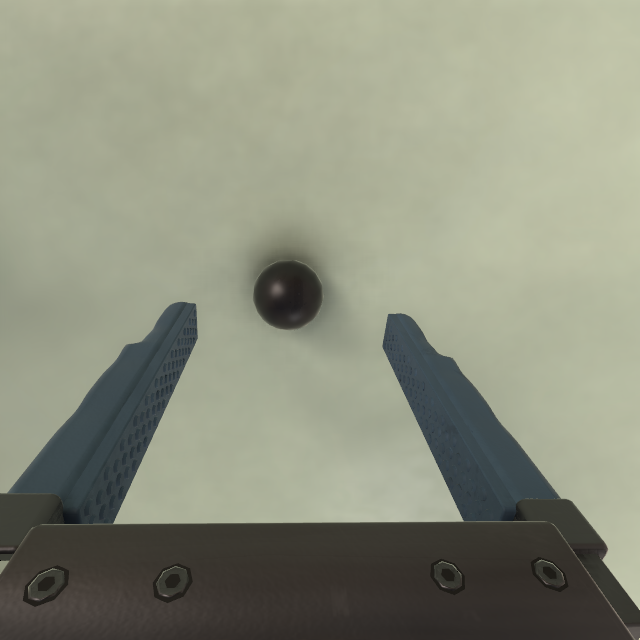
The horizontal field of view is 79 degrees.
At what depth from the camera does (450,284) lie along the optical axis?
217mm

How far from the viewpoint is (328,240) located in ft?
0.66

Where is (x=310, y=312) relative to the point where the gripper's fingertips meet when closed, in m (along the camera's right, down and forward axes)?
(0.007, -0.006, 0.017)

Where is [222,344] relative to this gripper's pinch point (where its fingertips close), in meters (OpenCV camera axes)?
(-0.045, 0.012, 0.054)

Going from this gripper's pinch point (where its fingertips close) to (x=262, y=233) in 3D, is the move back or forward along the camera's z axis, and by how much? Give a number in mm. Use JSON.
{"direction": "forward", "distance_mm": 30}

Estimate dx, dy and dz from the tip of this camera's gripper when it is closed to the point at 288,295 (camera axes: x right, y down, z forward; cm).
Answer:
(-0.3, -1.4, 1.0)

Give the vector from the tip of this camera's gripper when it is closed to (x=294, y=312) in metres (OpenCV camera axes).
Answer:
(0.000, -0.006, 0.013)

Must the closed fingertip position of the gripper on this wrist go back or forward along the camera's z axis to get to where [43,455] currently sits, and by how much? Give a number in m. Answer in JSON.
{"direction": "back", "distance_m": 0.088}

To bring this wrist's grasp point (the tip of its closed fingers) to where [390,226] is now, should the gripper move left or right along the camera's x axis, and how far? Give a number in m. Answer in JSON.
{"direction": "right", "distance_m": 0.048}

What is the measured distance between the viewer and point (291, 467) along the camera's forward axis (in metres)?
0.27

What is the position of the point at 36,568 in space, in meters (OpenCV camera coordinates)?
(-0.037, 0.032, 0.050)

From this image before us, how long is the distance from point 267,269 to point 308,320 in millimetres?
32

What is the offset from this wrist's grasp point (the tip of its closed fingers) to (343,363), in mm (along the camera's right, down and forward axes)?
(26, 24, 66)

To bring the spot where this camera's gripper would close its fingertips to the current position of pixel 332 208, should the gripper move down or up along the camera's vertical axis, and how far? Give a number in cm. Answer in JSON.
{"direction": "up", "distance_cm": 5.9}

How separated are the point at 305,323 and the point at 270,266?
0.03 m

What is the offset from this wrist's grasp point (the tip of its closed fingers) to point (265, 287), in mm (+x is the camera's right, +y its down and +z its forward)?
(-14, -18, 13)

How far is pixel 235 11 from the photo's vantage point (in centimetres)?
15.9

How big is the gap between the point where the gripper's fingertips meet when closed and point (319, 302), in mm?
26

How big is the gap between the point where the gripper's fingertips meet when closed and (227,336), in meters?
0.07

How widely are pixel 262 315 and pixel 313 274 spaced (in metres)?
0.03
